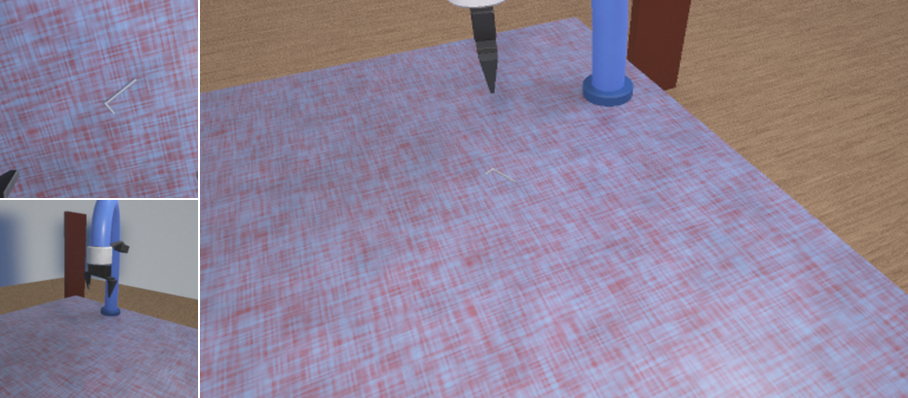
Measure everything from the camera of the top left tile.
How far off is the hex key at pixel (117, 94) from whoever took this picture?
about 29.3 cm
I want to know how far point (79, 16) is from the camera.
about 27.3 cm
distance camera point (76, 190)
about 33.5 cm
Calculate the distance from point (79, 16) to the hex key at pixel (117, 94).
about 9.6 cm
